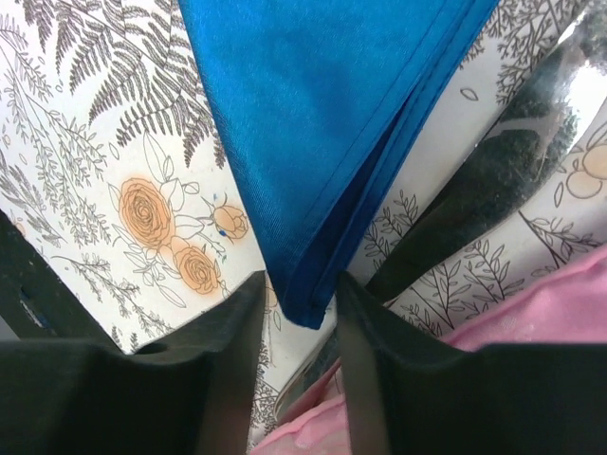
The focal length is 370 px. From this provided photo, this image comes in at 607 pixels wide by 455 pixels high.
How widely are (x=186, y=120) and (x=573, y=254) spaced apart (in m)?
0.154

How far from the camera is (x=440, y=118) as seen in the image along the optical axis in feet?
0.383

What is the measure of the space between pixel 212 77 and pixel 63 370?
12.8 centimetres

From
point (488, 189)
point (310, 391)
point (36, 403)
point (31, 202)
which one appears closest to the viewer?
point (36, 403)

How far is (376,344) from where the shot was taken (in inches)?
3.01

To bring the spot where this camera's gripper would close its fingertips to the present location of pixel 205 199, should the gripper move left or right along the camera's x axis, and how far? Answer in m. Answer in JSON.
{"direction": "left", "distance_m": 0.045}

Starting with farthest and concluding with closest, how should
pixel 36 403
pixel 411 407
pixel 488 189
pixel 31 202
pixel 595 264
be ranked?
pixel 31 202 → pixel 488 189 → pixel 595 264 → pixel 411 407 → pixel 36 403

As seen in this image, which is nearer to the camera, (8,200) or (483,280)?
(483,280)

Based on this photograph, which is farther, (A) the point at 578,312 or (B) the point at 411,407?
(A) the point at 578,312

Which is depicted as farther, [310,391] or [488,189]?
[310,391]

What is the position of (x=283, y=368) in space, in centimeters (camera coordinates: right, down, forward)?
(-1.0, 6.9, 18.8)

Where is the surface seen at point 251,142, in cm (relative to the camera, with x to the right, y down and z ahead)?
(-1.9, -3.3, 13.8)

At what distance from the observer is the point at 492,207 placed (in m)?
0.118

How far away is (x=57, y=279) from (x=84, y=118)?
136mm

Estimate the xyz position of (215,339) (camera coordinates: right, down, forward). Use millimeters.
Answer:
(-19, 23, 81)

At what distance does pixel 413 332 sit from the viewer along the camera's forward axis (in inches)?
3.39

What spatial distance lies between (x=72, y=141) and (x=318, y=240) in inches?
6.31

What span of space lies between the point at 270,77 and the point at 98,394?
11.7 cm

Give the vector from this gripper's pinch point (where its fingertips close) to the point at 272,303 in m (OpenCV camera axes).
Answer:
(-0.013, 0.015, 0.028)

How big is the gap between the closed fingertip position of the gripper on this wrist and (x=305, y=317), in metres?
0.015

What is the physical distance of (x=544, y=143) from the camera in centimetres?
10.6

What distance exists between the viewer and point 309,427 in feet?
0.537

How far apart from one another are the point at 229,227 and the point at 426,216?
88 millimetres

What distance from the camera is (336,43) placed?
117mm

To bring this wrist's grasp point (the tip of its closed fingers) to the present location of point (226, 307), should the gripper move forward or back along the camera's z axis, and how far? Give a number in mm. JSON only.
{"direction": "back", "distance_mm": 47}

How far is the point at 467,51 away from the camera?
10.6 cm

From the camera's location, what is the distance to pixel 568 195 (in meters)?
0.108
